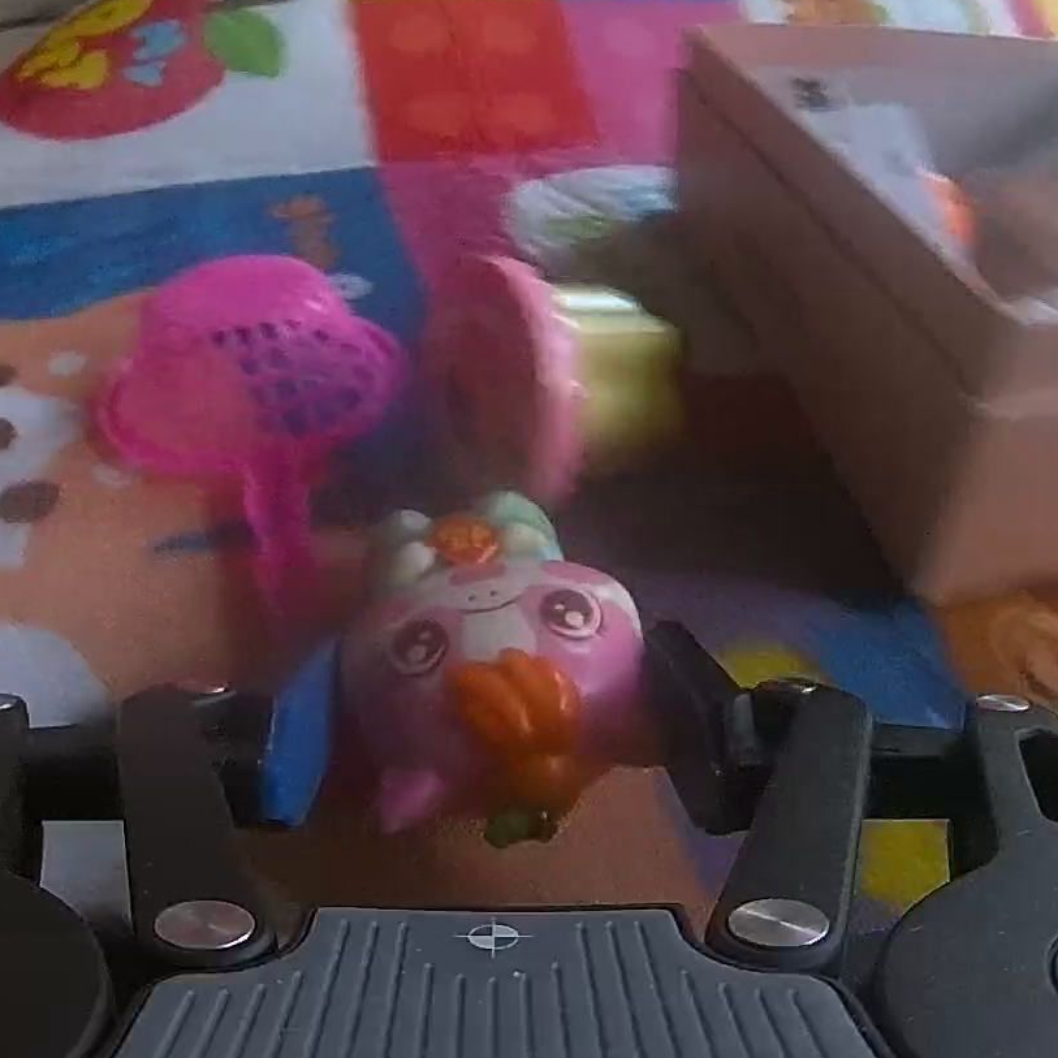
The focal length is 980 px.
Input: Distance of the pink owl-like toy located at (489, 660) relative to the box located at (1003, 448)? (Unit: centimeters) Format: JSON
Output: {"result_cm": 10.7}
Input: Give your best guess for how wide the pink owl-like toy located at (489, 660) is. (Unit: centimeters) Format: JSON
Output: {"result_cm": 4.1}
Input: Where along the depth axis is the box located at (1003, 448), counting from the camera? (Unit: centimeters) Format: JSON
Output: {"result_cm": 16.3}
